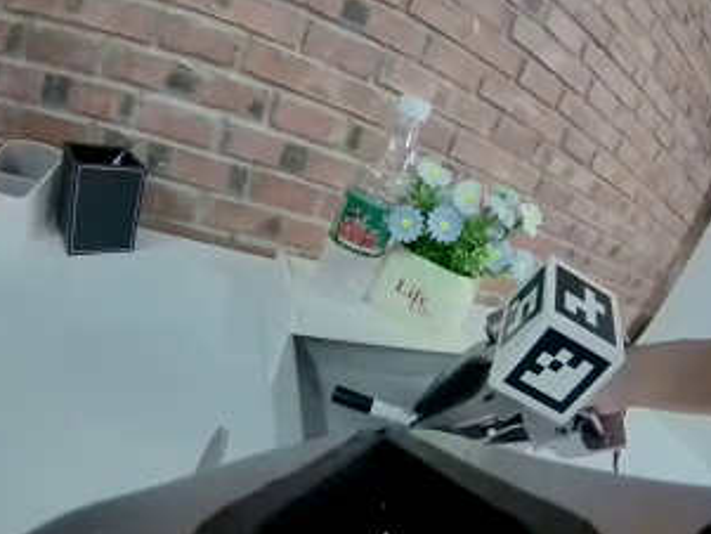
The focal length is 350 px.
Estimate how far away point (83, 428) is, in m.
0.202
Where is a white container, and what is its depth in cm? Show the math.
Position in the image: (421, 294)
Edges: (380, 274), (466, 312)
Size in the image = √((466 − 380)² + (312 − 274)²) = 94 px
Actual size ≈ 10.7 cm
Distance = focal length × actual size ÷ size in the image = 350 × 10.7 ÷ 94 = 39.8 cm
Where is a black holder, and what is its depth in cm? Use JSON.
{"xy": [100, 192], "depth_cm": 35.5}
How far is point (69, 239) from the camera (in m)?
0.349
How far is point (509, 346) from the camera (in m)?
0.224
